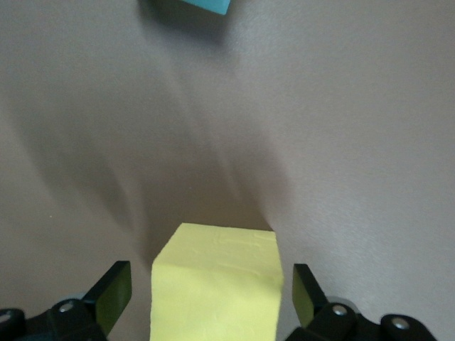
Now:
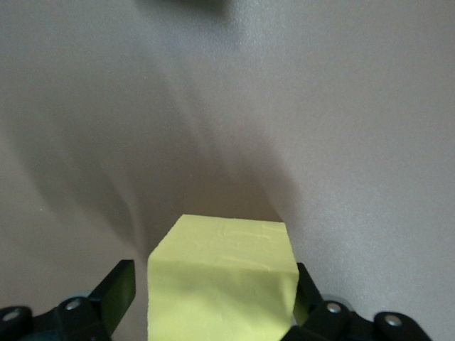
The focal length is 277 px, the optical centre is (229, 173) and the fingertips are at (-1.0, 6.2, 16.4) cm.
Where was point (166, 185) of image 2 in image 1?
[167, 194]
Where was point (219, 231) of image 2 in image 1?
[215, 240]
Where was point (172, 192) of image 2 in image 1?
[173, 202]
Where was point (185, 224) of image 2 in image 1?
[184, 232]
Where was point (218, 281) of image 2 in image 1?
[213, 285]
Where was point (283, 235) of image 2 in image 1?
[272, 243]
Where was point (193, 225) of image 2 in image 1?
[192, 233]
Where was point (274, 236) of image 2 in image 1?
[264, 245]
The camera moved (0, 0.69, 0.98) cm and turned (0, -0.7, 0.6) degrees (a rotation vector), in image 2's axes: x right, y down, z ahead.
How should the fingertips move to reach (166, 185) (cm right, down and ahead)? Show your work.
In image 1: (167, 194)
Lens distortion: small
With the camera's turn undone = (167, 194) rotated by (0, 0.7, -0.6) degrees = (171, 195)
Parallax in y = 195 - 185 = 10 px
Pixels from centre = 195 - 173 = 22 px
Depth = (focal length × move down - pixels from centre × move ahead) / parallax = (277 × 0.69 - 22 × 0.98) / 10 = (191.13 - 21.56) / 10 = 169.57 / 10 = 17.0 cm
Right of the camera = (x - centre x) × depth / focal length = (166 - 229) × 17.0 / 277 = -3.9 cm
Down from the camera = (y - centre y) × depth / focal length = (185 - 173) × 17.0 / 277 = 0.7 cm
Offset = (right, down, depth) - fingertips = (-3.9, 0.7, 17.0) - (-1.0, 6.2, 16.4) = (-2.9, -5.5, 0.6) cm
Between the fingers? no
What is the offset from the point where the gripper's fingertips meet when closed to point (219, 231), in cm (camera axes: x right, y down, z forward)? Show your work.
In image 1: (215, 240)
Lens distortion: small
With the camera's turn undone = (215, 240) rotated by (0, 0.7, -0.6) degrees = (219, 240)
Parallax in y = 240 - 231 = 9 px, too small to triangulate
Depth by eye ≈ 14.9 cm
Right of the camera = (x - centre x) × depth / focal length = (219 - 229) × 14.9 / 277 = -0.5 cm
Down from the camera = (y - centre y) × depth / focal length = (231 - 173) × 14.9 / 277 = 3.1 cm
Offset = (right, down, depth) - fingertips = (-0.5, 3.1, 14.9) - (-1.0, 6.2, 16.4) = (0.5, -3.1, -1.5) cm
Between the fingers? no
